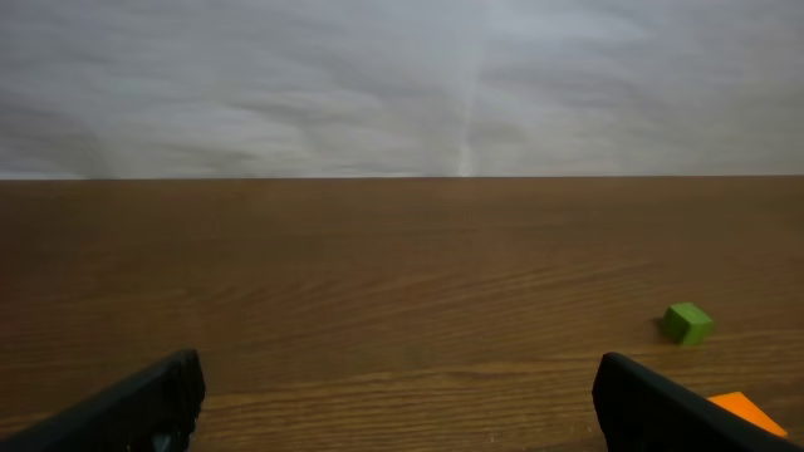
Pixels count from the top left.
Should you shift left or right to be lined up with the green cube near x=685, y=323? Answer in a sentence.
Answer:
In the photo, the green cube near x=685, y=323 is found to the right of the gripper.
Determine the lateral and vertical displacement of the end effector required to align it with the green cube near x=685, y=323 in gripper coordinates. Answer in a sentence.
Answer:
The in-plane displacement from the gripper axis to the green cube near x=685, y=323 amounts to 24.9 cm to the right and 16.6 cm down.
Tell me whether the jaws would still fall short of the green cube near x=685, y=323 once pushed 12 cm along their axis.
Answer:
Yes.
